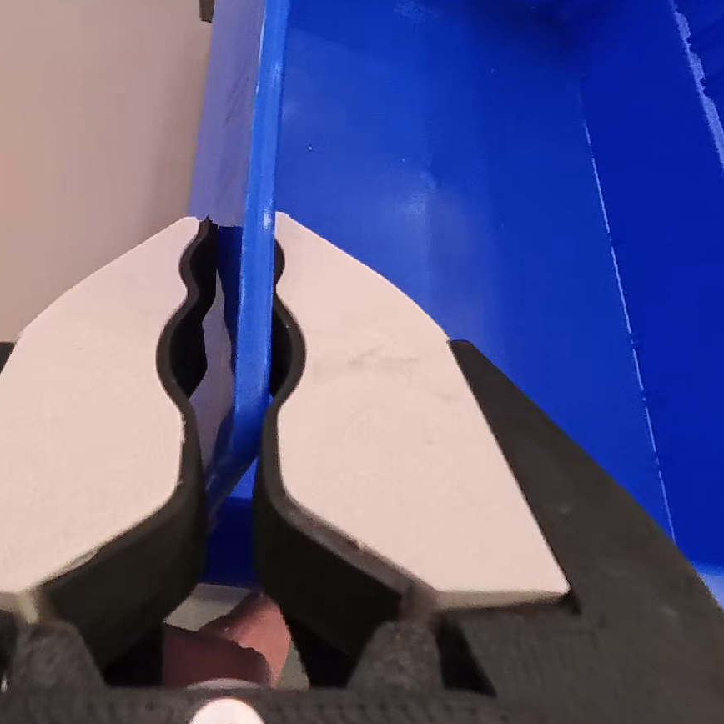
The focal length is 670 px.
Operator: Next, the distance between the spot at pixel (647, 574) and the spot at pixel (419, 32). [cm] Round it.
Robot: 27 cm
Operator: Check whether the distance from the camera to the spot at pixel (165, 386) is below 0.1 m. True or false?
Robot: true
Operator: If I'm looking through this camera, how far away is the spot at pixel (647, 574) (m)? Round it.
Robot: 0.07 m
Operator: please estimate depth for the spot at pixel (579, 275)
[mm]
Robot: 285 mm
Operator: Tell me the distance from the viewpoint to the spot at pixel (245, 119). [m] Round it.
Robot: 0.12 m
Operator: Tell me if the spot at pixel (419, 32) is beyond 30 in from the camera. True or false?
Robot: false
